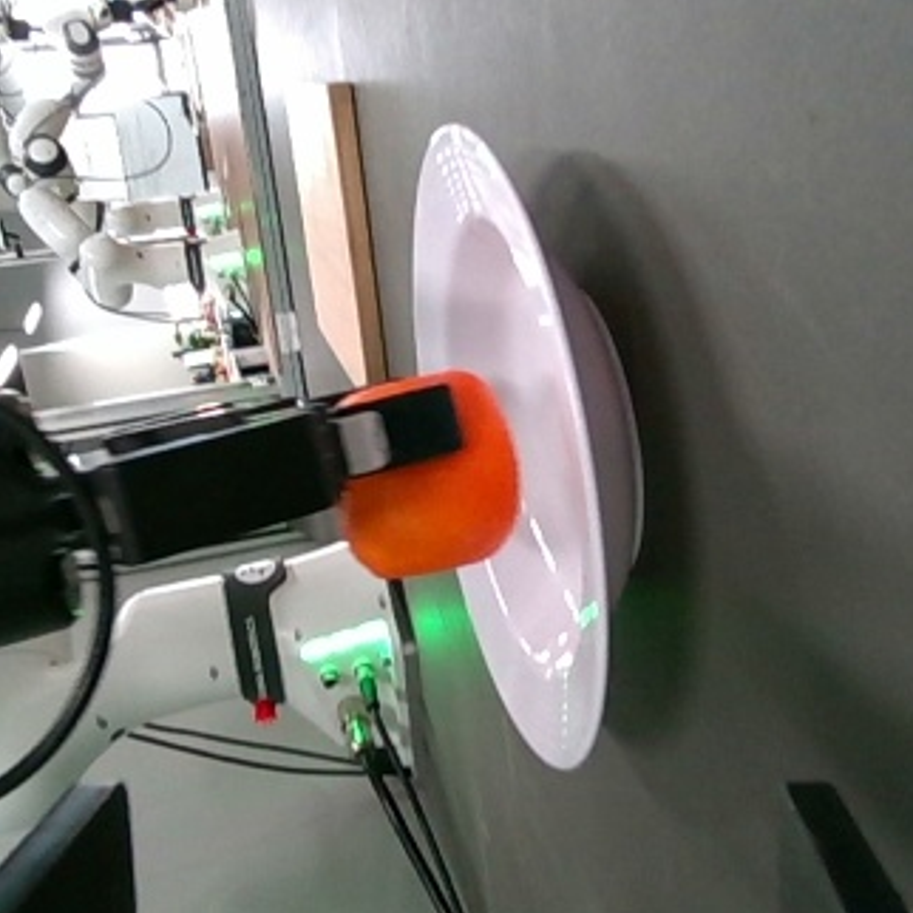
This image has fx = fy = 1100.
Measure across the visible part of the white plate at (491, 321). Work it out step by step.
True size ~ 17.8 cm
Edge pixels: (477, 138), (593, 742)
Size in pixels = sqrt((593 - 477)**2 + (742 - 138)**2) = 615 px
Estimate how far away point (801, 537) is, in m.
0.248
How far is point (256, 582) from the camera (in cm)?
96.4
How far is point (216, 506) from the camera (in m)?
0.310
